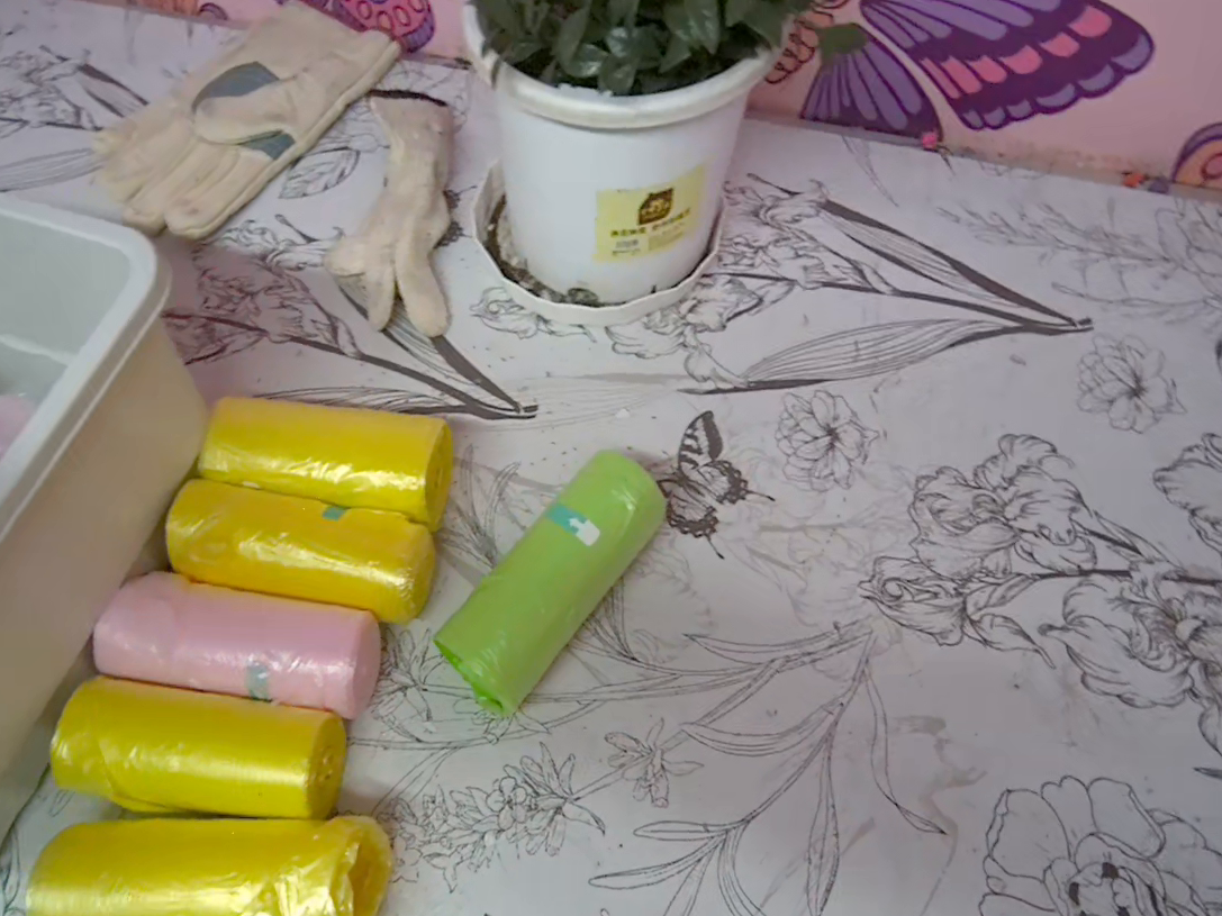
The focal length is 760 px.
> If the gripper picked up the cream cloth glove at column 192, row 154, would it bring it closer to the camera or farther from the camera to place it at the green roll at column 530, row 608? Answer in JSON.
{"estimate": "closer"}
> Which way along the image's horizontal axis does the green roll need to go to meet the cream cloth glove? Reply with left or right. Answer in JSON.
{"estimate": "left"}
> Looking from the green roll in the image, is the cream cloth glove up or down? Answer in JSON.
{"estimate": "up"}
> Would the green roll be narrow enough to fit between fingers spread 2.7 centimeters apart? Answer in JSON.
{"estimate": false}
